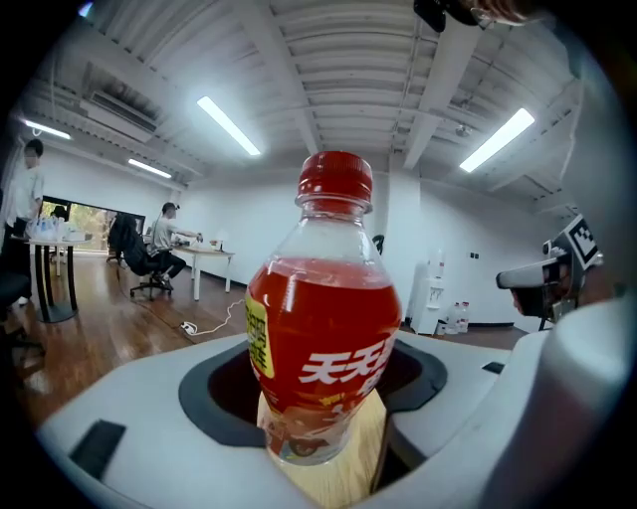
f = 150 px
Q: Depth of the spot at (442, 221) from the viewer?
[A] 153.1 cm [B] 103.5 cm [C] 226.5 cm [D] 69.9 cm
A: C
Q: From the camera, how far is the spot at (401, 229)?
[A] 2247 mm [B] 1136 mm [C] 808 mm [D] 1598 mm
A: A
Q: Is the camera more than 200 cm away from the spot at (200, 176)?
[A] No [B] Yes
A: B
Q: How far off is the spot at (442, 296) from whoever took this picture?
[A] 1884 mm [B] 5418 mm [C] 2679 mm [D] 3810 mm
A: A
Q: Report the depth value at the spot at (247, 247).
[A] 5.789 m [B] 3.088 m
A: B
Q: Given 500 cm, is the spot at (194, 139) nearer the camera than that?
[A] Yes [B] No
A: A
